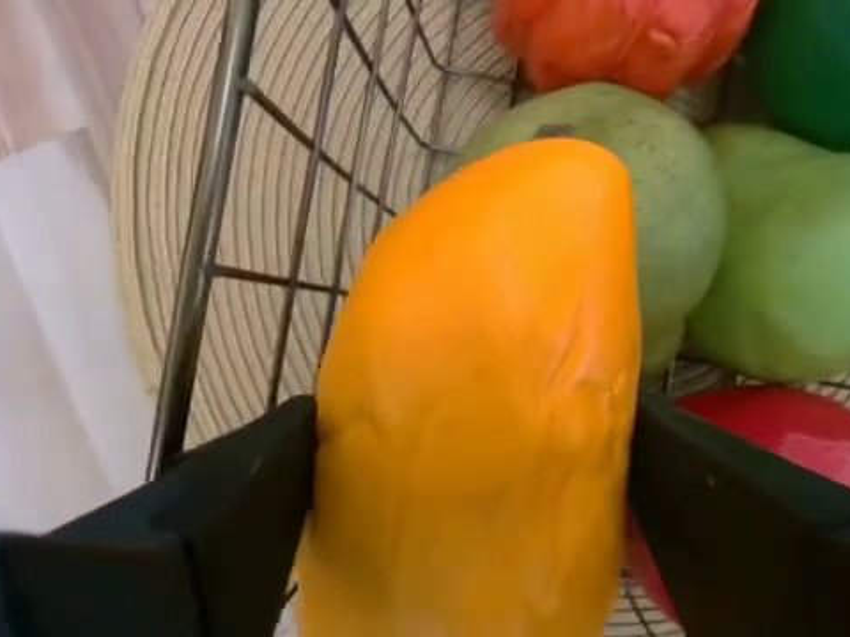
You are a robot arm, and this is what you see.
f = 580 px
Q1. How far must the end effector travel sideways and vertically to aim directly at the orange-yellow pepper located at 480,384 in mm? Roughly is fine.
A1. Right: 0 millimetres; up: 17 millimetres.

